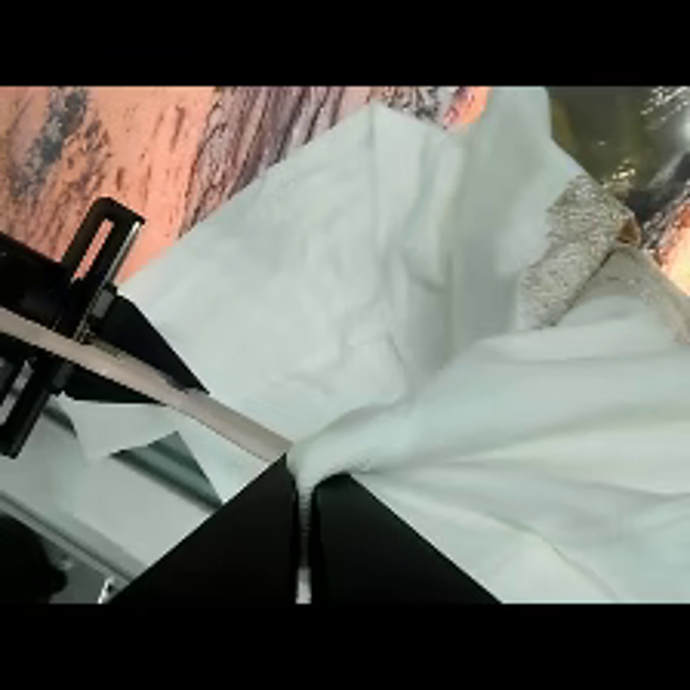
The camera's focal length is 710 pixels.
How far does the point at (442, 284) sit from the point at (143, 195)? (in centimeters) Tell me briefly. Estimated: 24.5 centimetres.
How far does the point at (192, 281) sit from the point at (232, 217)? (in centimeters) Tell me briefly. Estimated: 5.6 centimetres.
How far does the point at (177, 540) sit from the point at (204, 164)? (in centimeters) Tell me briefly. Estimated: 41.0 centimetres.
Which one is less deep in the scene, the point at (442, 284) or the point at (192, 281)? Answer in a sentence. It looks like the point at (442, 284) is nearer.
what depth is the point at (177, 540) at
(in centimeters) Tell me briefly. Somewhere near 16.8 centimetres.
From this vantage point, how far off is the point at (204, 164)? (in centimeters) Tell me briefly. Around 52.4 centimetres.
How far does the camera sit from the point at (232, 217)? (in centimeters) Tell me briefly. Roughly 51.5 centimetres from the viewpoint.
